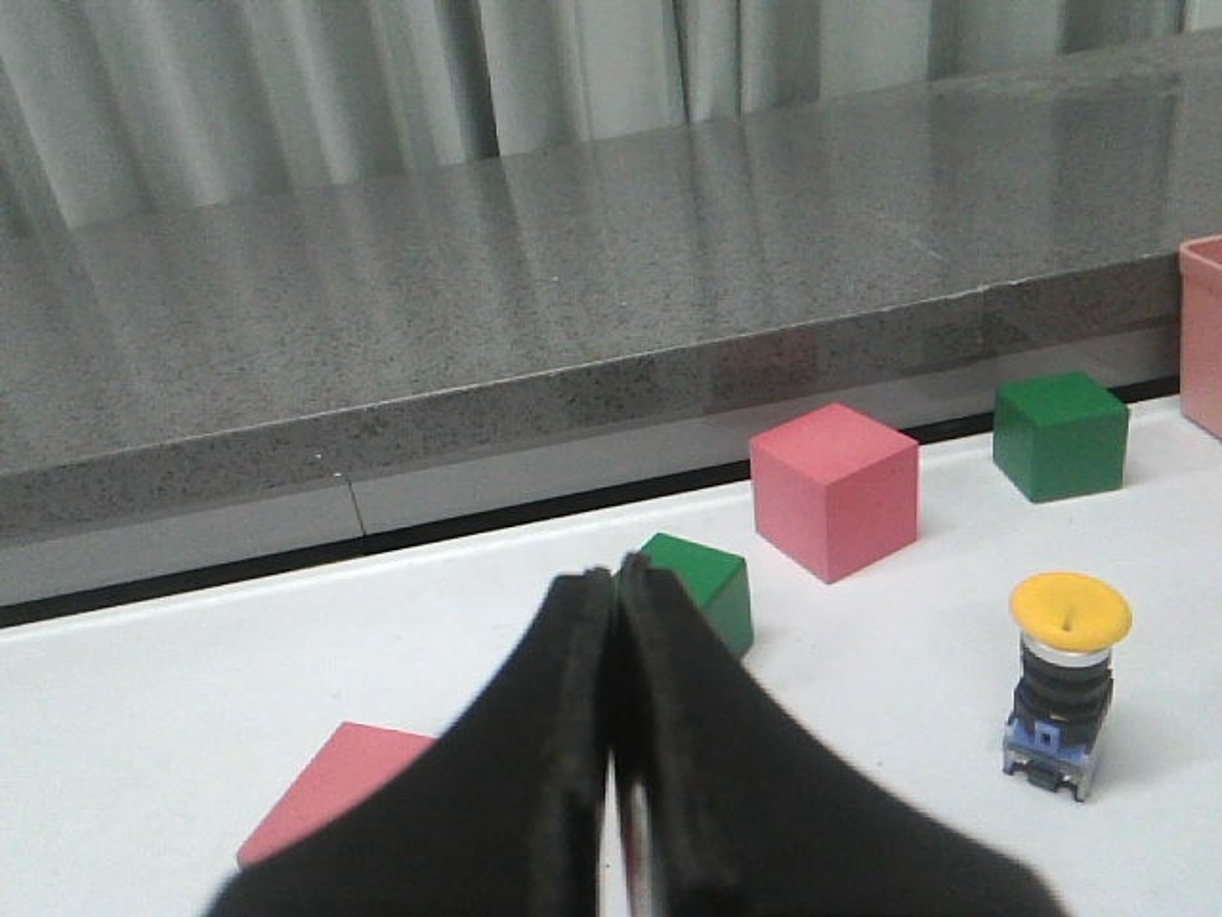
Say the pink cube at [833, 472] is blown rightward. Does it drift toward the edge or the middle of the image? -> The edge.
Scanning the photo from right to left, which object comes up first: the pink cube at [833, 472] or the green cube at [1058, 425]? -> The green cube.
